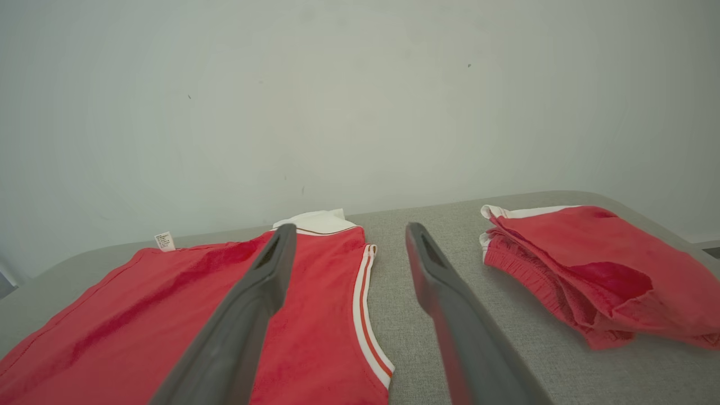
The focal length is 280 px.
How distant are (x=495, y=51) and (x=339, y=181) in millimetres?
387

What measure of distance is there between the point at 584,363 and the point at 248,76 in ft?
2.057

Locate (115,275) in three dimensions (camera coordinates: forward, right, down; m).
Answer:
(0.396, -0.360, 0.111)

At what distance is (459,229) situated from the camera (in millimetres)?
357

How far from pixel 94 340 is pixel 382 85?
0.547 m

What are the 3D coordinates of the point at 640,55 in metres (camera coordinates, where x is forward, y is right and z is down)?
(0.467, 0.510, -0.263)

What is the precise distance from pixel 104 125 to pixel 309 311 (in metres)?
0.685

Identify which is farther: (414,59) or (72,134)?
(72,134)

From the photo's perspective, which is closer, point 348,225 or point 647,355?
point 647,355

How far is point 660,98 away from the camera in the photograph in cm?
49.2

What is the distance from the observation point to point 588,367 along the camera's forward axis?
18.1 cm

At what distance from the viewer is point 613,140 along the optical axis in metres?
0.530

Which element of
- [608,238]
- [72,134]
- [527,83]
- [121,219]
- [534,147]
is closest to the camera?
[608,238]

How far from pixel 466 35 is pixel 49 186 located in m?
1.045

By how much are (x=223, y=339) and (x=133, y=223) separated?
846 mm

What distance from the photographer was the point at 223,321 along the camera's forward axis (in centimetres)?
6.6

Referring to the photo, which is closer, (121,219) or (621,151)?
(621,151)

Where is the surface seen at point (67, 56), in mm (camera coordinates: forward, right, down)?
(545, -615, -305)

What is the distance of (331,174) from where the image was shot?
0.606 m

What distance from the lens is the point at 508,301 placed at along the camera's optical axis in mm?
239

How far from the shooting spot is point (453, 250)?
31.5 centimetres

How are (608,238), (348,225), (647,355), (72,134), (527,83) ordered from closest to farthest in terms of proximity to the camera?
(647,355), (608,238), (348,225), (527,83), (72,134)

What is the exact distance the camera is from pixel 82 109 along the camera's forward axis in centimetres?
58.9
